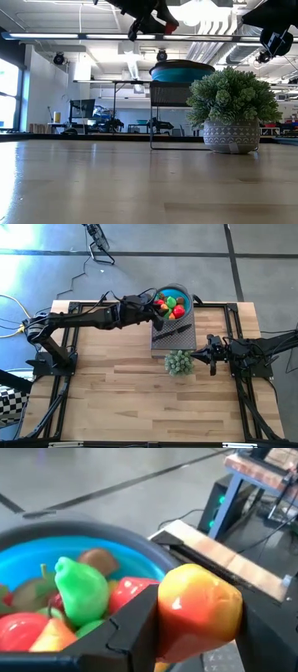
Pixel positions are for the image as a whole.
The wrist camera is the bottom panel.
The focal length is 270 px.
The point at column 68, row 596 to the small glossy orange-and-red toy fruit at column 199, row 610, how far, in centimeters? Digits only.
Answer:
13.4
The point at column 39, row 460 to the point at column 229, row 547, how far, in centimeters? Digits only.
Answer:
207.5
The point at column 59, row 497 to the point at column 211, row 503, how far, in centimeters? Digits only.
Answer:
127.2
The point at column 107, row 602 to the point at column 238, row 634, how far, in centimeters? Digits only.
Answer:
14.7
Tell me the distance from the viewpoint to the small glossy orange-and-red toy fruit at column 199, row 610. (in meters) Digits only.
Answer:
0.084
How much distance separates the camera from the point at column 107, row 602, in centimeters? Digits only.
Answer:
22.2
